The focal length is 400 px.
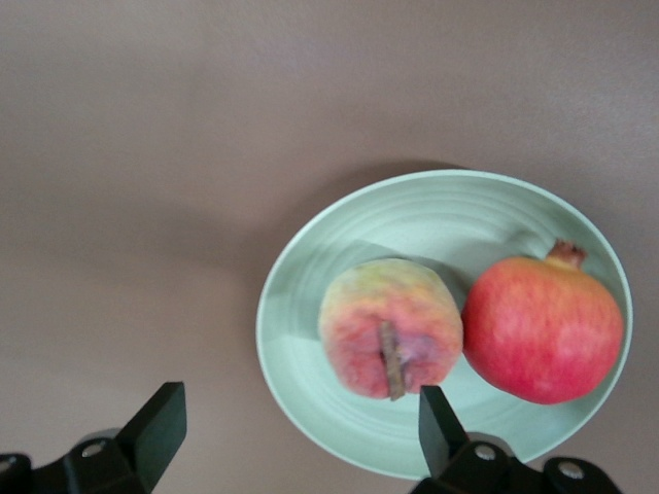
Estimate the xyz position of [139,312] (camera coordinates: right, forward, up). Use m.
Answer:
(-0.137, 0.282, -0.045)

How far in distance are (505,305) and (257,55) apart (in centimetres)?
18.9

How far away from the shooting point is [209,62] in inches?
8.71

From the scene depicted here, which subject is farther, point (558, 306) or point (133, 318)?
point (133, 318)

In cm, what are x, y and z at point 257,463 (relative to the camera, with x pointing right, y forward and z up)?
(-6.0, 31.9, -17.3)

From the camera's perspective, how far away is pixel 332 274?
0.253 meters

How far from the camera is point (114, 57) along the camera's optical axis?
0.223 m

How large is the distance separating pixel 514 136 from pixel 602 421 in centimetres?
21.7

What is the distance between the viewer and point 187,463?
32.5 centimetres

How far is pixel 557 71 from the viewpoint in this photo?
0.211 m

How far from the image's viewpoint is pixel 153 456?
12.3 cm

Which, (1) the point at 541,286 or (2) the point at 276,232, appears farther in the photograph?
(2) the point at 276,232

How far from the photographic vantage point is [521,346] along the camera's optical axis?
20.1 cm

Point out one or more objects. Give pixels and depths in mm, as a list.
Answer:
- green plate (310,310): 261 mm
- red fruit (543,329): 198 mm

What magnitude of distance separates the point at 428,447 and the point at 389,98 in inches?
6.87

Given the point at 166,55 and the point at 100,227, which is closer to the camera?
the point at 166,55

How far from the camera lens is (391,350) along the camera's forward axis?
20.1cm

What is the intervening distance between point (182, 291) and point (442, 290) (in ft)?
0.566
